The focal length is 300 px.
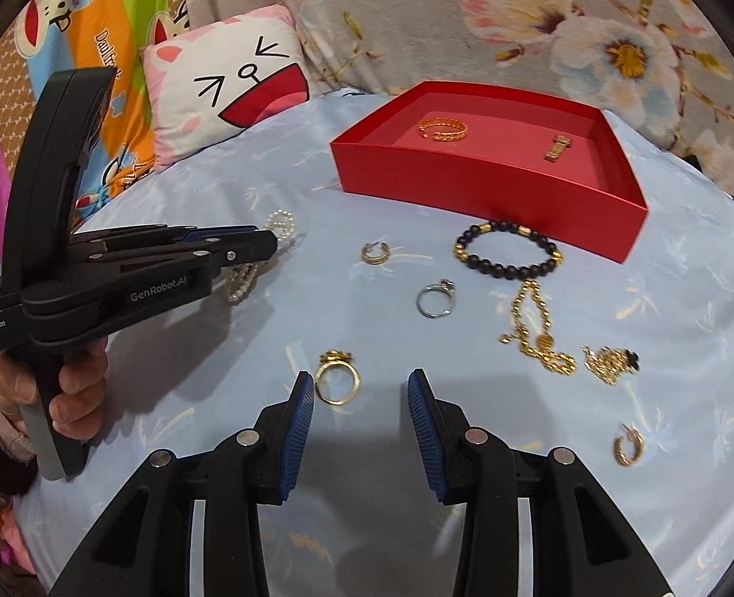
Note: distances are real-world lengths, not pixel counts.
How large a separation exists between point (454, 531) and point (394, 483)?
0.104 ft

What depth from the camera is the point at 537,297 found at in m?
0.151

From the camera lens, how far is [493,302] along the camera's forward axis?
0.509 ft

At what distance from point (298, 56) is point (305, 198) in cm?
47.4

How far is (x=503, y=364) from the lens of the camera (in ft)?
0.426

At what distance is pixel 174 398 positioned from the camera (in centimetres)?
13.7

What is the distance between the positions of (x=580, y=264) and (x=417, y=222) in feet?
0.393

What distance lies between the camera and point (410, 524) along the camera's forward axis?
0.294ft

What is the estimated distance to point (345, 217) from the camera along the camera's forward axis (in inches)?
8.91

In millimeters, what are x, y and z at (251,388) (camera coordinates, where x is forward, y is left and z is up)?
(137, 57, -45)

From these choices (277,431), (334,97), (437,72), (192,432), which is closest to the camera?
(277,431)

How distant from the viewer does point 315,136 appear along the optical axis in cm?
37.3

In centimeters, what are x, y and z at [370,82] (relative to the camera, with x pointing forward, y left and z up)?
(50.5, -1.0, 44.5)

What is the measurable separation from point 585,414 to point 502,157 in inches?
9.91

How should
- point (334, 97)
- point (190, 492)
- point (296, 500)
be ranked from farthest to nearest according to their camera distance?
1. point (334, 97)
2. point (296, 500)
3. point (190, 492)

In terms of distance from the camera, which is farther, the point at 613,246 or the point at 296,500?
the point at 613,246

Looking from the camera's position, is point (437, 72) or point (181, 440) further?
point (437, 72)

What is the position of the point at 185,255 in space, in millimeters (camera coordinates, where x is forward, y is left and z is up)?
(107, 74, 18)

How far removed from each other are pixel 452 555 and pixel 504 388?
76mm

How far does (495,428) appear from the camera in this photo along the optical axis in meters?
0.111

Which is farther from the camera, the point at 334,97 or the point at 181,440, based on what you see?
the point at 334,97

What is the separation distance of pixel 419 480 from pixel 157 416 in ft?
0.463

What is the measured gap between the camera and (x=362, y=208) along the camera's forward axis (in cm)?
23.2
